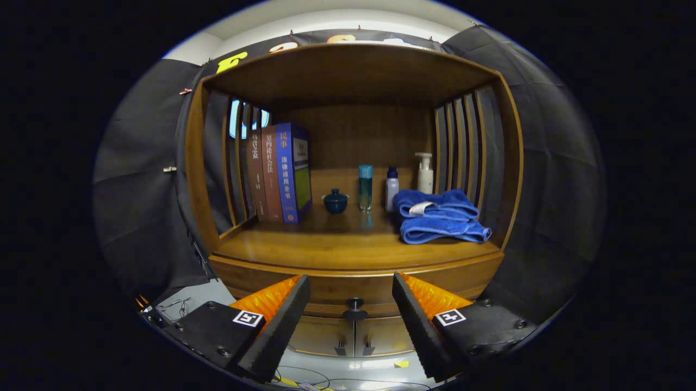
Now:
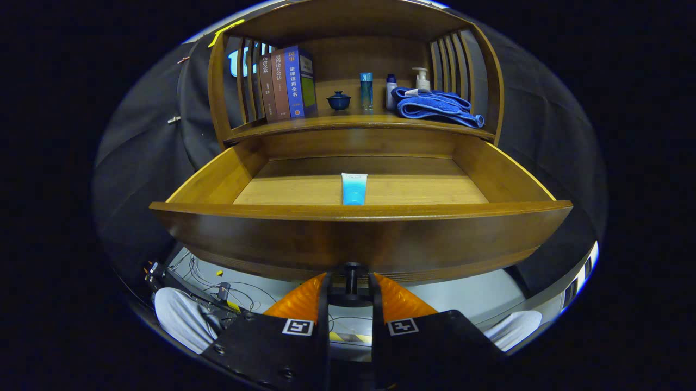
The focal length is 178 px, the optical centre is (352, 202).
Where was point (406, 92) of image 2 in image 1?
[411, 210]
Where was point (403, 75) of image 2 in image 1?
[404, 161]
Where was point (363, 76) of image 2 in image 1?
[362, 170]
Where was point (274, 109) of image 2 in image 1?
[266, 210]
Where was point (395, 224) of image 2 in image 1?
moved
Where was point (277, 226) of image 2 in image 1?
moved
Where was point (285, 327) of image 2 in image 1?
on the gripper
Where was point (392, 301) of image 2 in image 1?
on the gripper
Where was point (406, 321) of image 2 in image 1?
on the gripper
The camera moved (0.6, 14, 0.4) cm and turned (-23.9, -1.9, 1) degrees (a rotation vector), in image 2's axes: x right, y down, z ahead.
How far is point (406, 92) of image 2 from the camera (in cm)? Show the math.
Match in image 1: (411, 210)
Lens distortion: too large to triangulate
Depth by eye ≈ 28.0 cm
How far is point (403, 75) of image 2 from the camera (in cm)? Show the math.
Match in image 1: (404, 161)
Lens distortion: too large to triangulate
Depth by eye ≈ 42.5 cm
